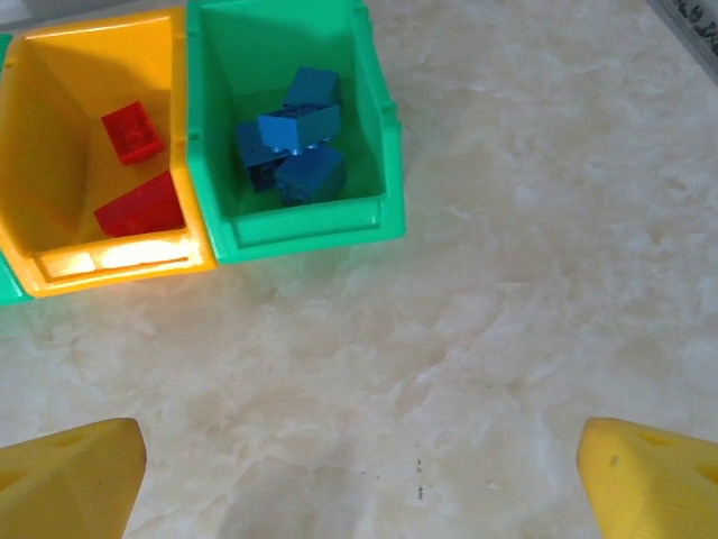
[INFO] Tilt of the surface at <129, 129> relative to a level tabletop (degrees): 6
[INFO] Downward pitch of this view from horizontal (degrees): 66
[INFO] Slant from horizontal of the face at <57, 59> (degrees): 85
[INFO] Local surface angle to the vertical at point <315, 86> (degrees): 89
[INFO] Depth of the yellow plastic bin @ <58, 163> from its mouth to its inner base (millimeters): 73
